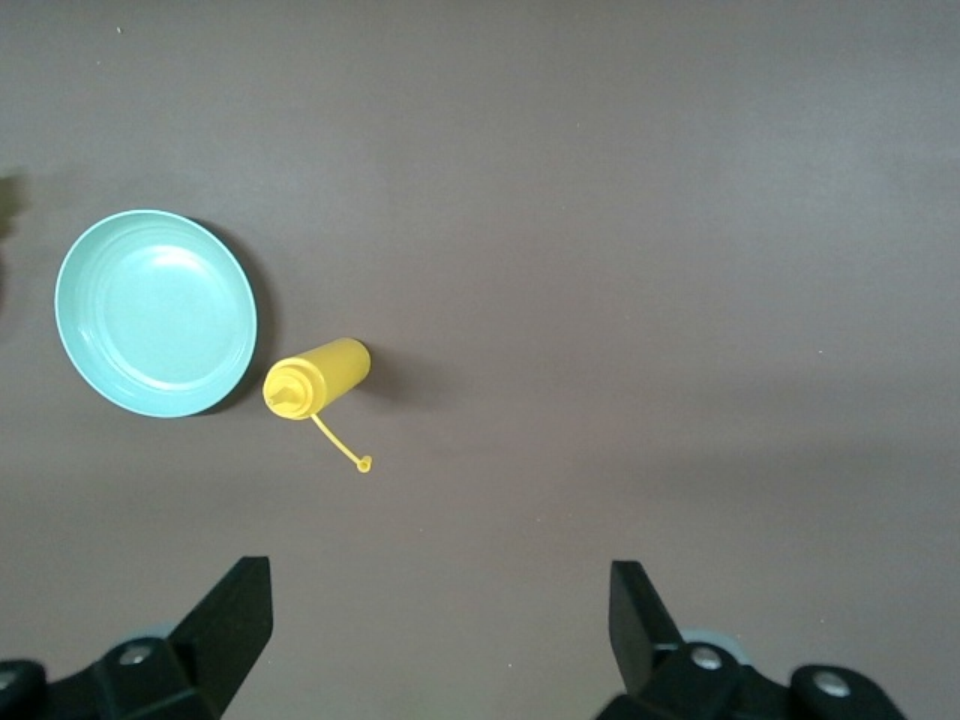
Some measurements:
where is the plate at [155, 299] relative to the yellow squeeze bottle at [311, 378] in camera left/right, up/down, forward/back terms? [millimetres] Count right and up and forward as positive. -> -196, 74, 138
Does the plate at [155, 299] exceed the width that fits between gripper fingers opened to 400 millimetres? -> No
